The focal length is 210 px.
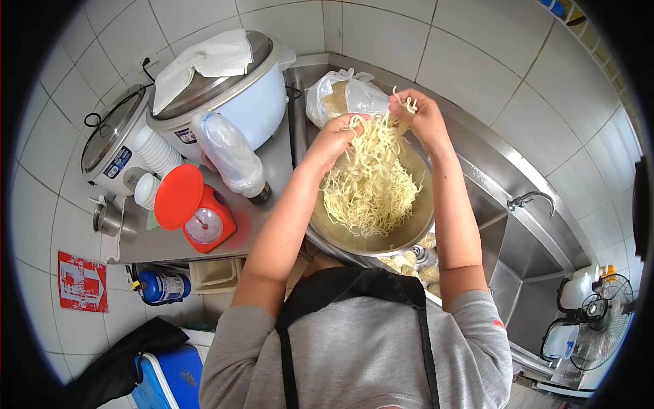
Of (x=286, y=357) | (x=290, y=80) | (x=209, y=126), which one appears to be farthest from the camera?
(x=290, y=80)

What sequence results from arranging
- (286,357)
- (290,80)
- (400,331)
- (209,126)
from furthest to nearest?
(290,80)
(209,126)
(400,331)
(286,357)

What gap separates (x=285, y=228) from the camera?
0.314 m

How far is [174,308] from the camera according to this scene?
0.924m

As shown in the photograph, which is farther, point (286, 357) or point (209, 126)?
point (209, 126)

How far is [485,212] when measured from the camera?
2.315 feet

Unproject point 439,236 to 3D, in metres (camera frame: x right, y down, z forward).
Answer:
(0.188, 0.046, 0.324)

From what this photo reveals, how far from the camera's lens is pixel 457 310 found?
0.787 ft

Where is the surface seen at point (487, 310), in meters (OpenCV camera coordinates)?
(0.218, 0.141, 0.204)

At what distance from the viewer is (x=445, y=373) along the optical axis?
14.8 centimetres

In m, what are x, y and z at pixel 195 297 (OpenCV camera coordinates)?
(-0.943, 0.613, 1.144)

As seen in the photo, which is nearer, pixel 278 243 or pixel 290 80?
pixel 278 243

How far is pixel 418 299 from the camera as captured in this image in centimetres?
25.5

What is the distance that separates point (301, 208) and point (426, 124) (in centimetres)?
23.2

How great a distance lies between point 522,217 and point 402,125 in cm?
68.5

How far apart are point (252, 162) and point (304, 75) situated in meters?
0.582

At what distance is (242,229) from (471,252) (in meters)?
0.545

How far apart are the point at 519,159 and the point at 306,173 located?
27.74 inches

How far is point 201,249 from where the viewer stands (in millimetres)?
480

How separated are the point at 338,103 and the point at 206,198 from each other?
0.534 metres

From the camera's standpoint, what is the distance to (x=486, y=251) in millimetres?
711

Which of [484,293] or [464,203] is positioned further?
[464,203]

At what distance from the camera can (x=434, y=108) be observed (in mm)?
267
